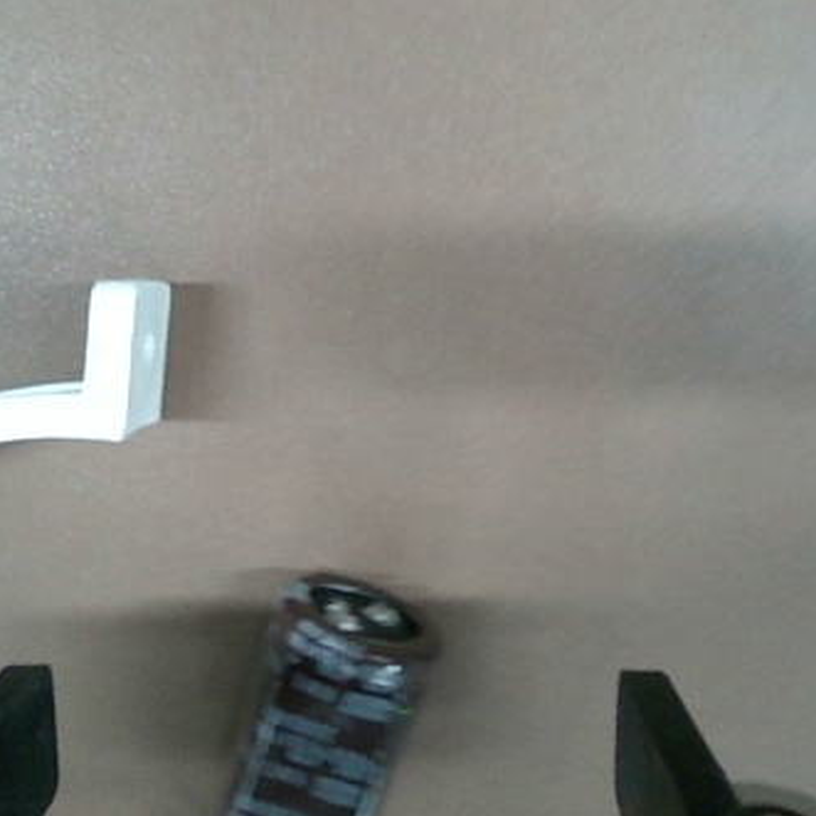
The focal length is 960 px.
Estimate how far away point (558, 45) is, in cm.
17.1
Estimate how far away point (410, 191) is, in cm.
17.3
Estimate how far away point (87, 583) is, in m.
0.180
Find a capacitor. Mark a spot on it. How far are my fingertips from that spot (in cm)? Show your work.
Where the fingertips would meet: pixel (334, 722), depth ≈ 16.4 cm
Capacitor: pixel (351, 652), depth ≈ 15.5 cm
Ahead = object depth - fingertip depth = 15.5 - 16.4 = -0.9 cm
Right of the fingertips ≈ 0.3 cm
Down from the fingertips ≈ -1.5 cm
Total distance = sqrt(ahead^2 + right^2 + down^2) = sqrt((-0.9)^2 + 0.3^2 + (-1.5)^2) = 1.8 cm
